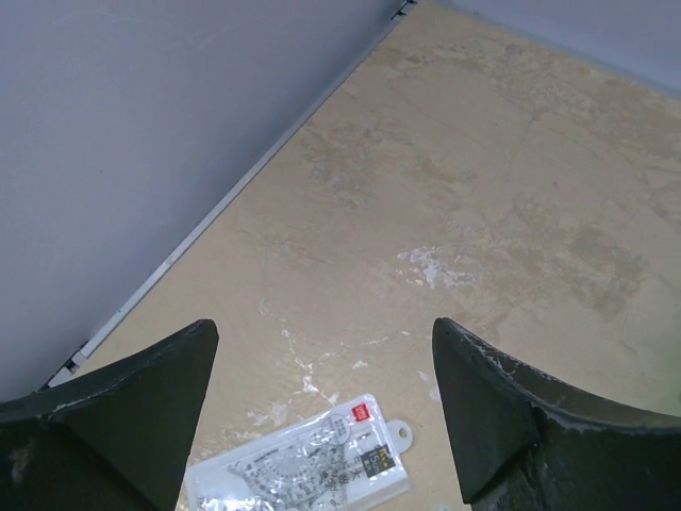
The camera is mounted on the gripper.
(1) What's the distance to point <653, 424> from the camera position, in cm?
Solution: 4.6cm
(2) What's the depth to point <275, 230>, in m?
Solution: 0.438m
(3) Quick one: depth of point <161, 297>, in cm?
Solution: 41.5cm
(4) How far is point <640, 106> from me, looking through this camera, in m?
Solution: 0.477m
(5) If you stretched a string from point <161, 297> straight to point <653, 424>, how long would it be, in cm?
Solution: 43.0cm
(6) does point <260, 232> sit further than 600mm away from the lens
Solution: no
